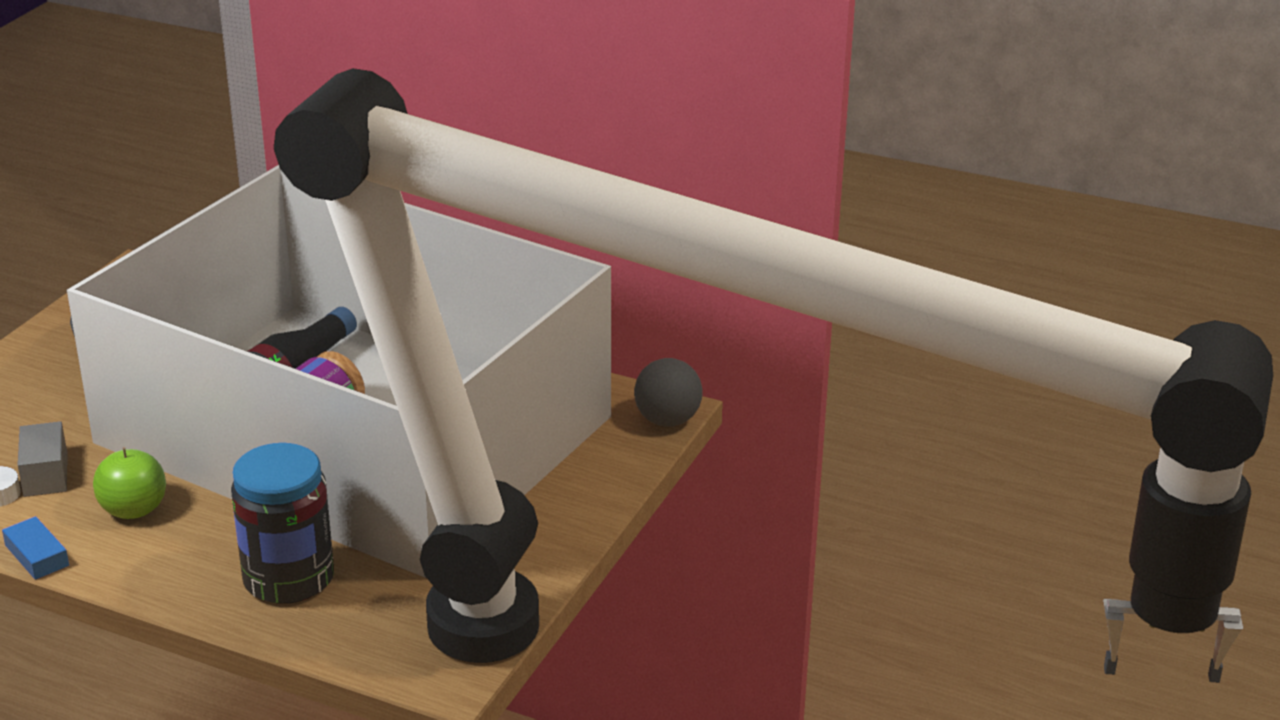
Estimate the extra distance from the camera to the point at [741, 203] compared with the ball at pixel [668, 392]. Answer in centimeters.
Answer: From the camera, the point at [741, 203] is more distant than the ball at pixel [668, 392] by 30 centimeters.
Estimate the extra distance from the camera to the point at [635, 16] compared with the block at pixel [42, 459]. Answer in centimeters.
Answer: From the camera, the point at [635, 16] is more distant than the block at pixel [42, 459] by 32 centimeters.
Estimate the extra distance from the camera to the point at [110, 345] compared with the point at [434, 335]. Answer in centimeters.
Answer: From the camera, the point at [110, 345] is more distant than the point at [434, 335] by 29 centimeters.
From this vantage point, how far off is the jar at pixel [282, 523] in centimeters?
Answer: Along the camera's viewing axis, the jar at pixel [282, 523] is 164 centimeters out.
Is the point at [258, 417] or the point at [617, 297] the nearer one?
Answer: Between the point at [258, 417] and the point at [617, 297], the lens is nearest to the point at [258, 417].
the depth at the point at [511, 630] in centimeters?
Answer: From the look of it, the point at [511, 630] is 161 centimeters from the camera.
